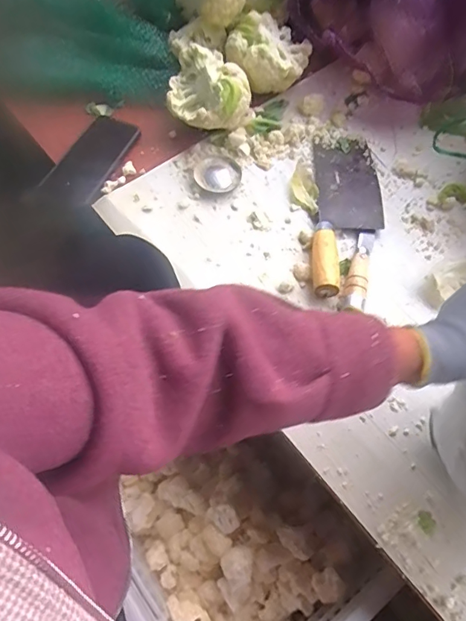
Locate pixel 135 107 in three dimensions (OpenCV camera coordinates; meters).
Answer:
(-0.146, -0.305, 0.692)

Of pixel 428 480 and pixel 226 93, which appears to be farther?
pixel 226 93

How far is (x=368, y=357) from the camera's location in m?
0.320

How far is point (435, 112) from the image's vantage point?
2.208 feet

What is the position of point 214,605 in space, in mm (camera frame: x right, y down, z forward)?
(-24, 390, 608)

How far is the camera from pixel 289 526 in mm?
588

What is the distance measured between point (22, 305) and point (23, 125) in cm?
79.0

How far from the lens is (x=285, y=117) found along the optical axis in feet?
2.207

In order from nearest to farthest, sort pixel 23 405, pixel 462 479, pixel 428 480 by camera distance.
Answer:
pixel 23 405, pixel 462 479, pixel 428 480

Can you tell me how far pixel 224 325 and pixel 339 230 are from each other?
35.5 centimetres

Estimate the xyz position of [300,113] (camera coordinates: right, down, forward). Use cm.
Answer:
(10.0, -29.1, 67.9)

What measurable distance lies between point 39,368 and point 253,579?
1.683 feet

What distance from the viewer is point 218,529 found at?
59.9 cm

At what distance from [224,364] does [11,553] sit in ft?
0.541

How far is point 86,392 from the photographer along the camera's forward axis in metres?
0.233

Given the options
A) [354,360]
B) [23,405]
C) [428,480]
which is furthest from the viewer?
[428,480]

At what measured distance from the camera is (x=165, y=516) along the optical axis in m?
0.670

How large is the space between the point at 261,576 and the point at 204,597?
0.086 m

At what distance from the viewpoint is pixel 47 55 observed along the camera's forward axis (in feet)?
2.427

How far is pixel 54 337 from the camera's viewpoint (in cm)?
23.3

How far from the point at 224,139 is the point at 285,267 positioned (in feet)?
0.716

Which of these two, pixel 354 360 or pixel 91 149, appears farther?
pixel 91 149

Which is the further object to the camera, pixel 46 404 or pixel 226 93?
pixel 226 93
